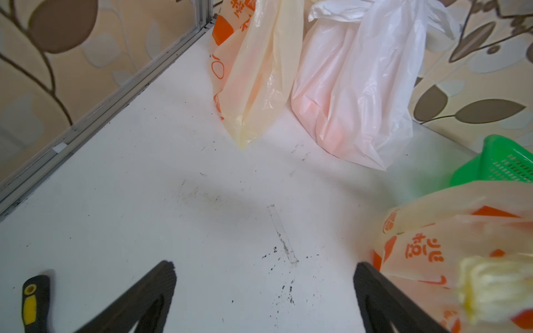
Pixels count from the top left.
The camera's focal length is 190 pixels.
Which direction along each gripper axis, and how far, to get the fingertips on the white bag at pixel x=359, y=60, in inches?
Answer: Right by 5.7 in; up by 3.7 in; forward by 10.3 in
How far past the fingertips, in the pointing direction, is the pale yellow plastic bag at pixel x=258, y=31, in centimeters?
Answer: Approximately 22.5 cm
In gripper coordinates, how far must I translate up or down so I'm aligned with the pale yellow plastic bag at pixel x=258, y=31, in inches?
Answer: Up by 4.9 in
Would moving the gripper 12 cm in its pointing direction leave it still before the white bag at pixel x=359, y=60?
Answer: Yes
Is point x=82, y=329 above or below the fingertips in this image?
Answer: Below
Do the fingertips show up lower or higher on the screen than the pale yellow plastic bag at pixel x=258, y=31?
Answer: Lower
